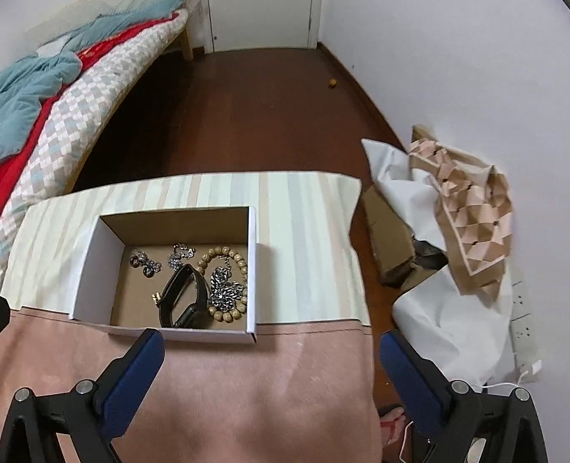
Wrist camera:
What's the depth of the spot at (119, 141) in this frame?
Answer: Around 107.9 cm
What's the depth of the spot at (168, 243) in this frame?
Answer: Around 29.1 cm
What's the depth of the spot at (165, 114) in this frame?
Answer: Around 119.9 cm
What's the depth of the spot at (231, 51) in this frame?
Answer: Around 174.5 cm
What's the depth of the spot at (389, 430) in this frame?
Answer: Around 49.0 cm
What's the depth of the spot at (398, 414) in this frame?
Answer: Around 52.4 cm
